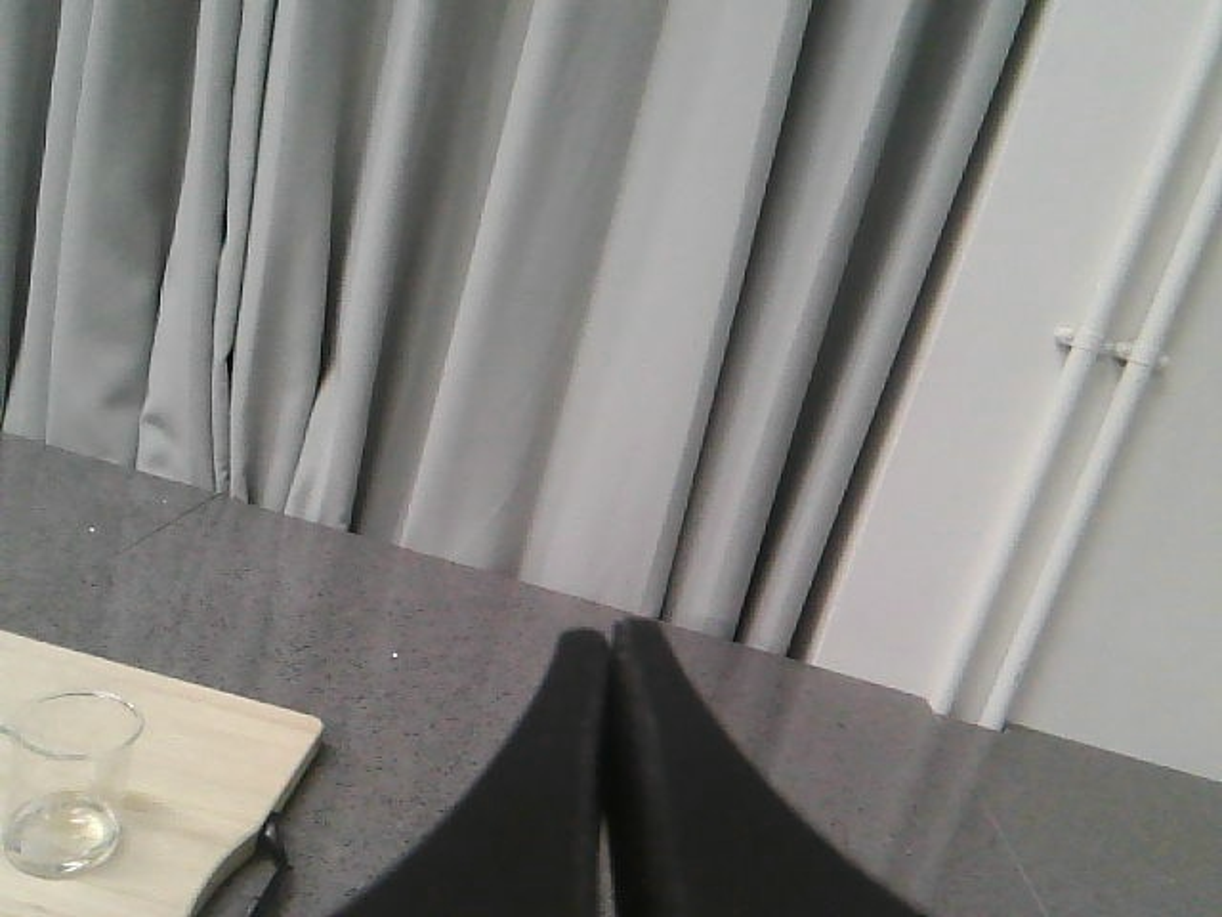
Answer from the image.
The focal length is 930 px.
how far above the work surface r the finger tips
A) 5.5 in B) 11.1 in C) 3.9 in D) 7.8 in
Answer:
B) 11.1 in
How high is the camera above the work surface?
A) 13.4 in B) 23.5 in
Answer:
A) 13.4 in
